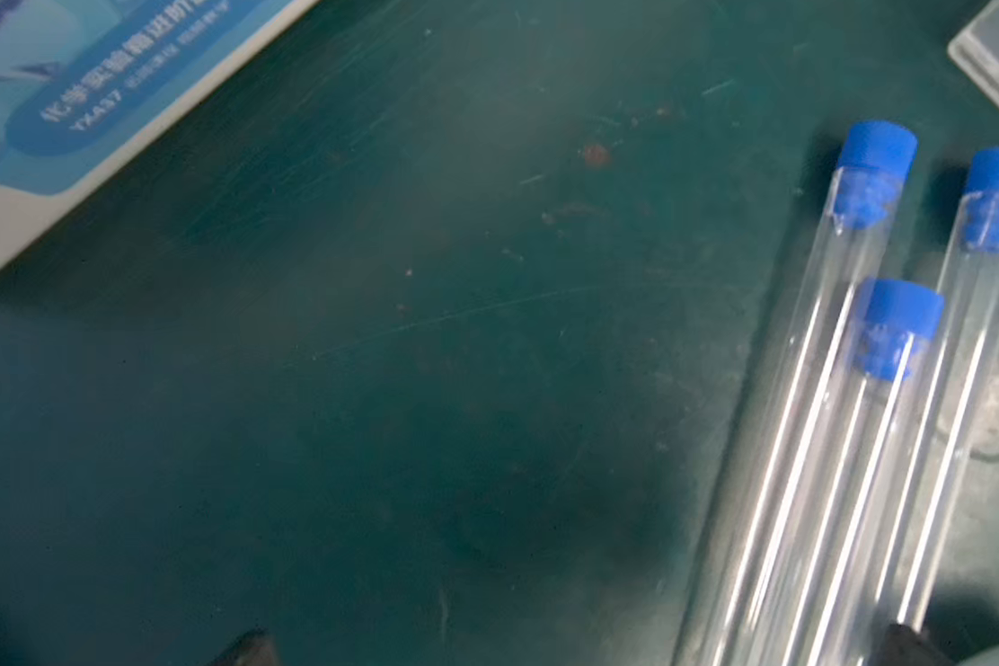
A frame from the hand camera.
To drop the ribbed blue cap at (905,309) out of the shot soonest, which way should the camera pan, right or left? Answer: Left
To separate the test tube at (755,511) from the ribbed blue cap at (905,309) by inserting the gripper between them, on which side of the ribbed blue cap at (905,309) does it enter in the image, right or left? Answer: Left
